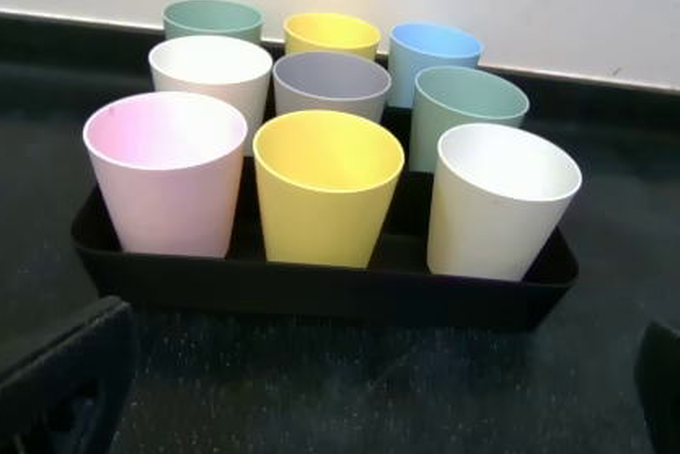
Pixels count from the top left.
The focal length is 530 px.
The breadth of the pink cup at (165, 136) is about 6.6 centimeters.
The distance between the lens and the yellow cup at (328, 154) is 30.9 centimeters.
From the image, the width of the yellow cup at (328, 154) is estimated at 6.5 centimeters.
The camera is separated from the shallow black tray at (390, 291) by 27.2 centimeters.
